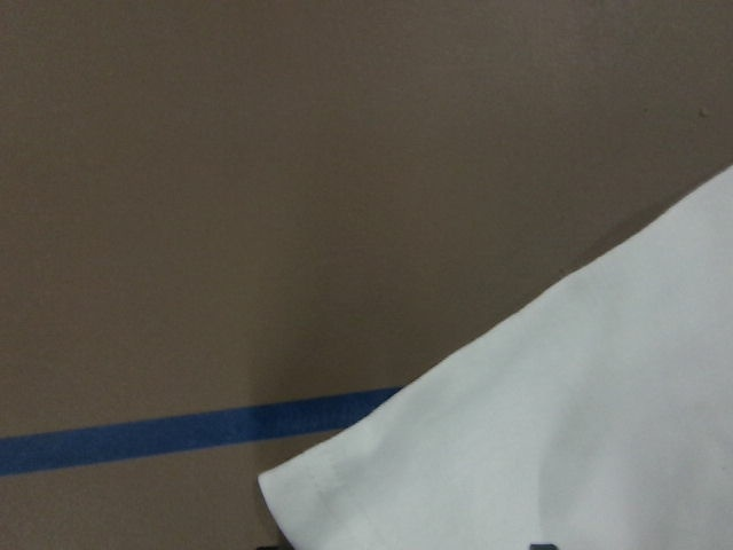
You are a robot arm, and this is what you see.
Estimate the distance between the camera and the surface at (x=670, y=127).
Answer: It's roughly 16.9 cm from the lens.
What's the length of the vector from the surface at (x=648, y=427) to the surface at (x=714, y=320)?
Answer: Close to 4.1 cm.
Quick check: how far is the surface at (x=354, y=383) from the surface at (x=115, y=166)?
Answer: About 8.9 cm apart.
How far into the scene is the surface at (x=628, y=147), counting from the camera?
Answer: Maybe 16.7 cm.
